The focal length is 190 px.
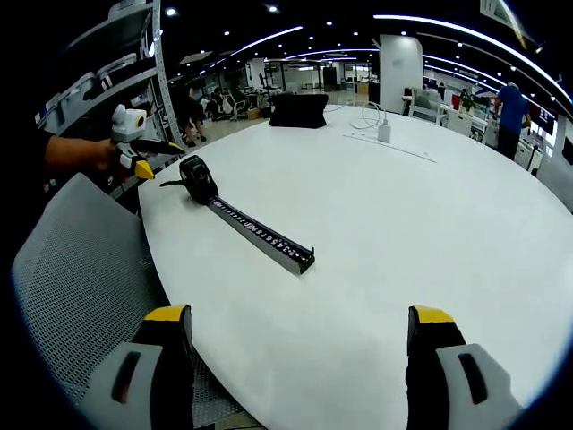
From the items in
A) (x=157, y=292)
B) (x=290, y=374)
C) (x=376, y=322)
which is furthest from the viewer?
(x=157, y=292)

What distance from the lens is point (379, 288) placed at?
7.11 inches

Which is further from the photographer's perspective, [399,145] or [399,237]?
[399,145]

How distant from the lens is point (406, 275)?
184 mm

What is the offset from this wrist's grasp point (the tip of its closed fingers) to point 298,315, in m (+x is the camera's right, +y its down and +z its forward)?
(0.000, 0.032, 0.045)

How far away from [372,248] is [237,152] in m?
0.47

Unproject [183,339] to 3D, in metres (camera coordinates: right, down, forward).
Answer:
(-0.053, 0.057, 0.066)

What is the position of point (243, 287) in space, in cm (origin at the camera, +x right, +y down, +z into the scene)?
(-5.7, 7.6, 20.0)

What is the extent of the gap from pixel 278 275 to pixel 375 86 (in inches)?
224.71

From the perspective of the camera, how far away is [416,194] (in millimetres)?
291

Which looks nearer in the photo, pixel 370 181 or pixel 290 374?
pixel 290 374

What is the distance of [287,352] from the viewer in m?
0.14

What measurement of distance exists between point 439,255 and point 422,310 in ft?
0.52

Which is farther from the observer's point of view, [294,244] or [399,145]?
[399,145]

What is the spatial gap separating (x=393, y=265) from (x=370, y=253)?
0.109 feet

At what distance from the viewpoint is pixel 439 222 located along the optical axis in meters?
0.23

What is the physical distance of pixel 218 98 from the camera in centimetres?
419.8

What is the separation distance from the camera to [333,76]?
4.93 metres

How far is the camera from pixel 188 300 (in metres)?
0.19

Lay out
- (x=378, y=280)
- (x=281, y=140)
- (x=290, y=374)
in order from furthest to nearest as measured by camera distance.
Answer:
(x=281, y=140) > (x=378, y=280) > (x=290, y=374)

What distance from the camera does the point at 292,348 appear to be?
146mm

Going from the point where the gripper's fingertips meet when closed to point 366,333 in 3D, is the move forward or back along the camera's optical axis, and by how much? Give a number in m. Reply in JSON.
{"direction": "forward", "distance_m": 0.021}

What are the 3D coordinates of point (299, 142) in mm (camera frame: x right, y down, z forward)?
(15, -224, 521)

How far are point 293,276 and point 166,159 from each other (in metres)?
1.15

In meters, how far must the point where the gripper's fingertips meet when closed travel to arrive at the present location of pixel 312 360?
0.06

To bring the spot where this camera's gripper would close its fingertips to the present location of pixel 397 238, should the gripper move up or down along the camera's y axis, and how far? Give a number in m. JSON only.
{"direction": "up", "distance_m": 0.037}

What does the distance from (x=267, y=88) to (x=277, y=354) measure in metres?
5.75
